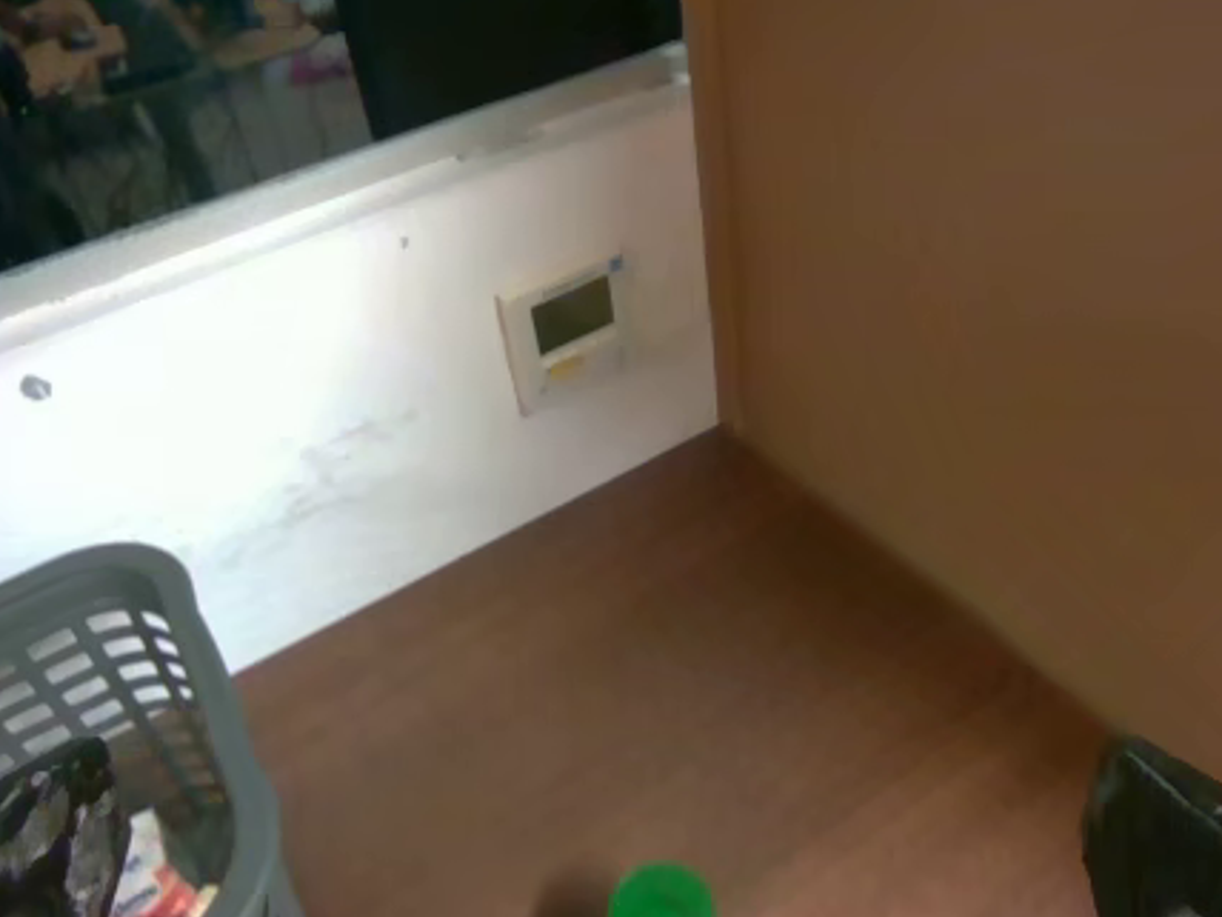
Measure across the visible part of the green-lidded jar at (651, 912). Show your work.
Real size ~ 6.4 cm
Opposite edges: (609, 912), (715, 912)
Apparent size = 715 - 609 = 106 px
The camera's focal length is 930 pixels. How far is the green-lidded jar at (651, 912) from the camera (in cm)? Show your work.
Depth = focal length * real size / apparent size = 930 * 6.4 / 106 = 56.2 cm
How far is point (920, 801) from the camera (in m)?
0.68
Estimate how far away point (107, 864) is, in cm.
8.4
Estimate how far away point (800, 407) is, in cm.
89.3
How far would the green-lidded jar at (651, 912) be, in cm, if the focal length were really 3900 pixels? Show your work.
Depth = focal length * real size / apparent size = 3900 * 6.4 / 106 = 235.5 cm
